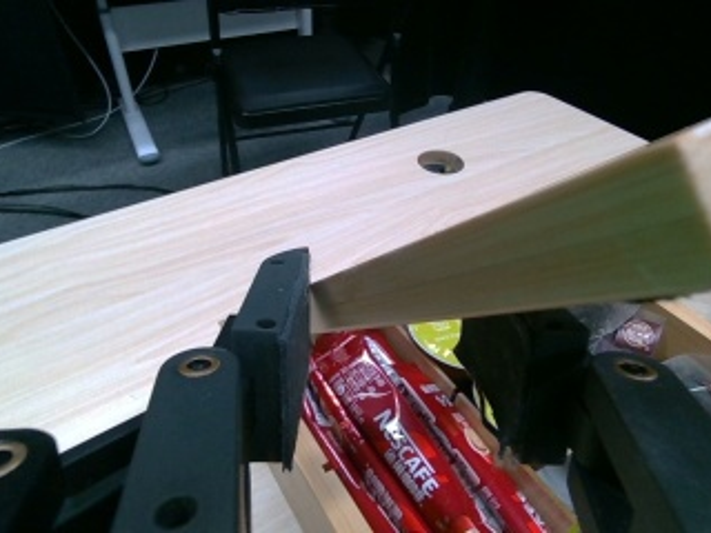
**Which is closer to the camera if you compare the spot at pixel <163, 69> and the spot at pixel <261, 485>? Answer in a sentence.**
That would be the spot at pixel <261, 485>.

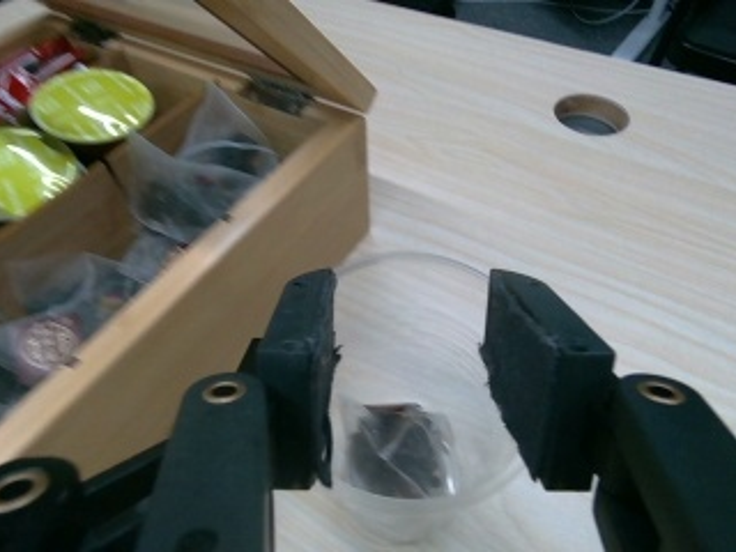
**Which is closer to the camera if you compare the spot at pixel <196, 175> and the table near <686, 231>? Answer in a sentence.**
That would be the spot at pixel <196, 175>.

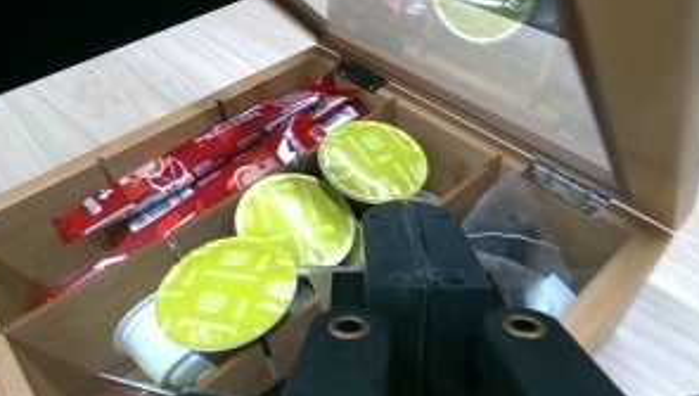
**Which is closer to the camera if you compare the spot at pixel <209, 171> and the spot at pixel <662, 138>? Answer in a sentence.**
That would be the spot at pixel <662, 138>.

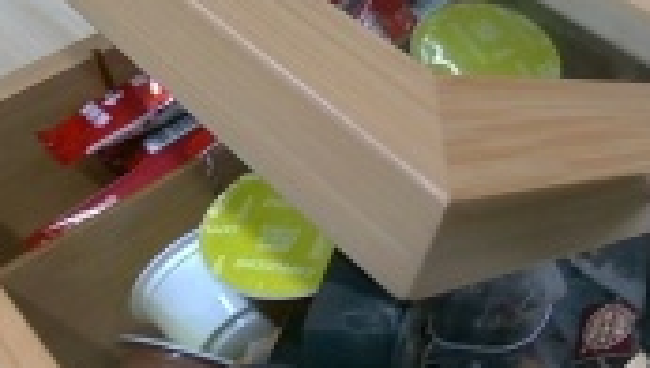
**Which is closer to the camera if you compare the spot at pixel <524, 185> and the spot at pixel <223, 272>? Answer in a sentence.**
That would be the spot at pixel <524, 185>.

